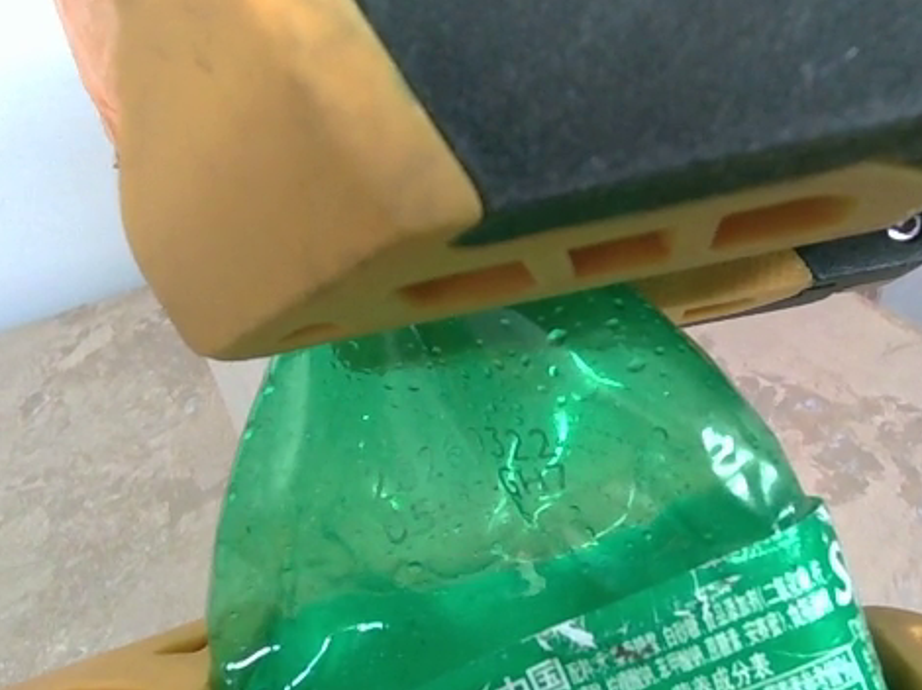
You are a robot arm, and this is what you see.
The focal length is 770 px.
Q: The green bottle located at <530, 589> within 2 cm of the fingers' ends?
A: no
